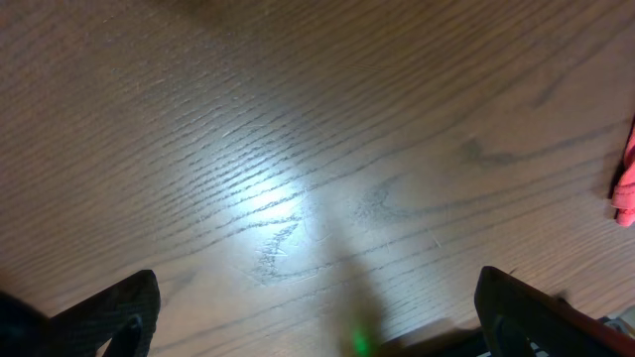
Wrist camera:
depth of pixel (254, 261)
236 millimeters

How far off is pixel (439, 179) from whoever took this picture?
224 millimeters

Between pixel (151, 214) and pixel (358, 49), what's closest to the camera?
pixel (358, 49)

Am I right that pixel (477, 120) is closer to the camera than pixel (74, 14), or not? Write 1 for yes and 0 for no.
0

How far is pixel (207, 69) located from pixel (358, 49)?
83 millimeters

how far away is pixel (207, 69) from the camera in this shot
173 millimeters

